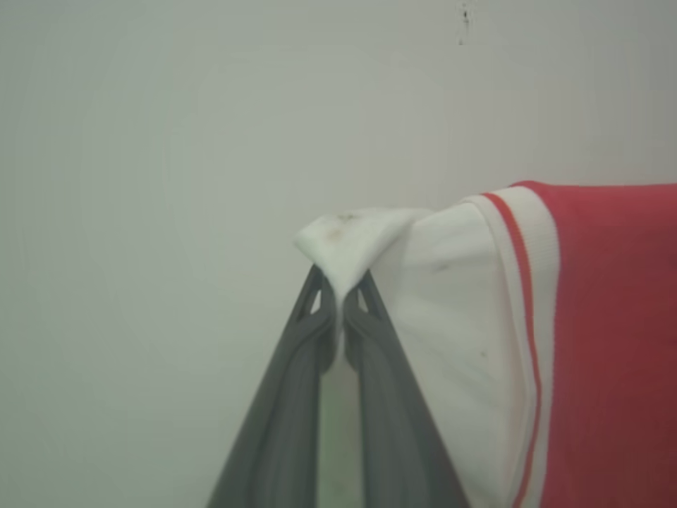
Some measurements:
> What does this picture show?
A dark two-fingered gripper is pinching the corner of a red and white cloth over a plain pale surface.
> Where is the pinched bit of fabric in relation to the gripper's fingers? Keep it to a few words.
Between the fingertips
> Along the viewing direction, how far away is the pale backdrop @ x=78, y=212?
Along the camera's viewing axis, the pale backdrop @ x=78, y=212 is 265 mm out.
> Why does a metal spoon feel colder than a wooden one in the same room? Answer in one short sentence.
Metal conducts heat away from your hand faster than wood does.
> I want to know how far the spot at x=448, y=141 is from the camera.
Measured from the camera, the spot at x=448, y=141 is 248 mm away.
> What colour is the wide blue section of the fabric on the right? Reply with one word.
Red
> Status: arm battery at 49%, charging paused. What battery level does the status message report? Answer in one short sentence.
The arm battery is at 49%.
